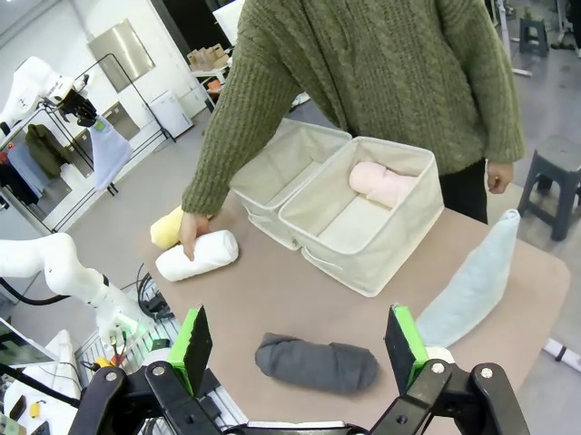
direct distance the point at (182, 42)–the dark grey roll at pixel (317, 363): 4565 mm
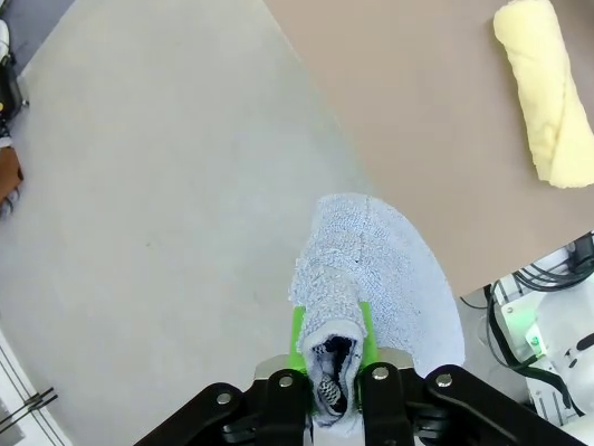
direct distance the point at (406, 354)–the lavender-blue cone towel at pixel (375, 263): 62 mm
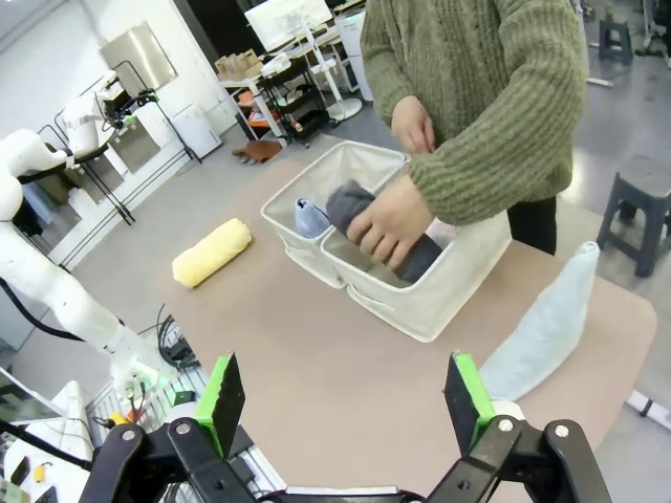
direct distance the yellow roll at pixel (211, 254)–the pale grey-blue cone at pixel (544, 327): 786 mm
